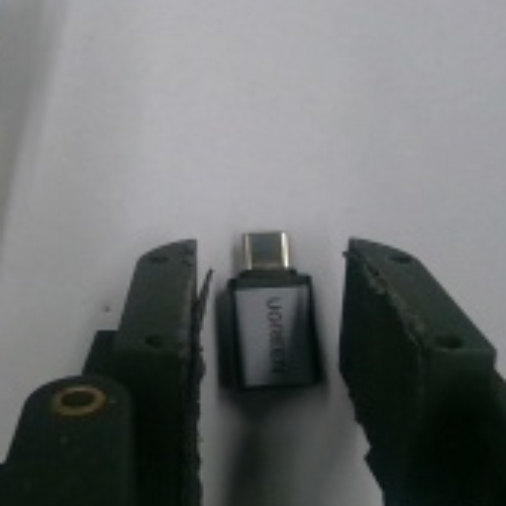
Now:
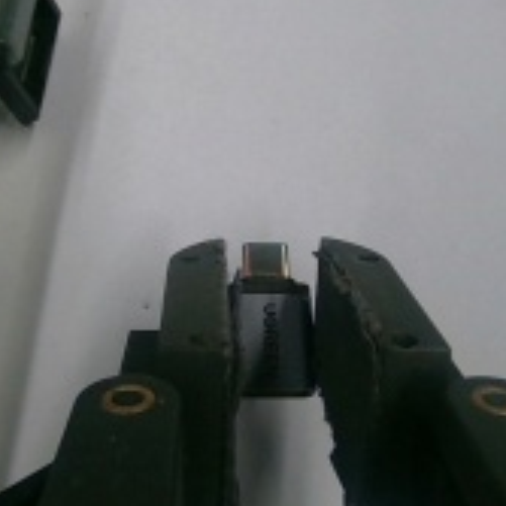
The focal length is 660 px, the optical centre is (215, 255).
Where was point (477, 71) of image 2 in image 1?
[478, 30]
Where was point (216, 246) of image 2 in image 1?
[187, 247]
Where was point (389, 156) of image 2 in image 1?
[380, 129]
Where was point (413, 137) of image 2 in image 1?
[407, 108]
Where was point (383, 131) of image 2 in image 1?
[373, 102]
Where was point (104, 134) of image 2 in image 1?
[56, 112]
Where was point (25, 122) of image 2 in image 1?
out of view
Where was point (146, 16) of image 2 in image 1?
out of view
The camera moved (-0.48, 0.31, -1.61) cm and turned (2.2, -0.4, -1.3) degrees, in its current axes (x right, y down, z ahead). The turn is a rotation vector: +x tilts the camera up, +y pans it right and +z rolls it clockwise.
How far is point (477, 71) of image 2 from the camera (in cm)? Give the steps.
In image 1: (478, 30)
Lens distortion: small
With the camera's turn undone = (478, 30) rotated by (-2.2, 0.4, 1.3) degrees = (485, 63)
Disparity in x = 485 - 477 = 8 px, too small to triangulate
Depth by eye: about 15.1 cm
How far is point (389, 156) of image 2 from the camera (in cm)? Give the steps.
In image 1: (380, 129)
Lens distortion: small
With the camera's turn undone = (380, 129) rotated by (-2.2, 0.4, 1.3) degrees = (386, 159)
Disparity in x = 386 - 389 = -3 px, too small to triangulate
Depth by eye: about 14.4 cm
